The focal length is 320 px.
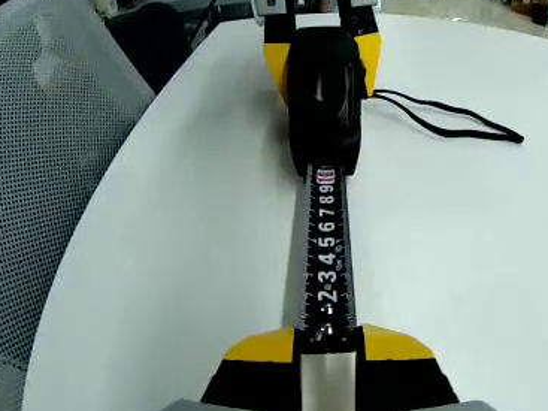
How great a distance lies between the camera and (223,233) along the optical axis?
199 mm

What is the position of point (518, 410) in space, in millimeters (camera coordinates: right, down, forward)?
(114, 109, 97)

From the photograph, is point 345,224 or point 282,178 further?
point 282,178

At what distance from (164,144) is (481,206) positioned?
0.26m

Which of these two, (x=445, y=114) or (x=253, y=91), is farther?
(x=253, y=91)

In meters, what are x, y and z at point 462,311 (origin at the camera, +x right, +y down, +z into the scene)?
(0.098, 0.060, 0.141)

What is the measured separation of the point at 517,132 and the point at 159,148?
330mm

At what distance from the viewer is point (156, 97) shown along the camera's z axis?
33.0 centimetres

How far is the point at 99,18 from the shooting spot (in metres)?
0.27

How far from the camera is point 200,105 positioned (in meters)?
0.30

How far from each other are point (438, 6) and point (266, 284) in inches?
162.16

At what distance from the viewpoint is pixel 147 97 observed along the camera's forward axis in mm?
339

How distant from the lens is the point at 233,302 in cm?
16.8

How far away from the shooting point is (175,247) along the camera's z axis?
196mm

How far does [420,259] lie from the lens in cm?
16.6

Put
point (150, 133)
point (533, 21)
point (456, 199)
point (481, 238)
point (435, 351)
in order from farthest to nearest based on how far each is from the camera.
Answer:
point (533, 21), point (150, 133), point (456, 199), point (481, 238), point (435, 351)

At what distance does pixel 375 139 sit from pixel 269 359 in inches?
7.80
